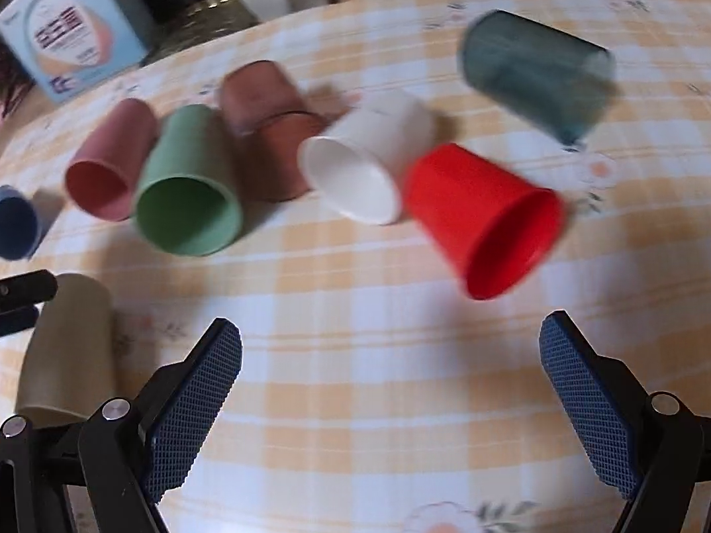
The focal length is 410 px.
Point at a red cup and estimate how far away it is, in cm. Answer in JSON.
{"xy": [480, 220], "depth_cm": 17.2}
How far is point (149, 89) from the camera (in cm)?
42.8
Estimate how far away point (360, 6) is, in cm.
41.3
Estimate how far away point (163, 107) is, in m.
0.391
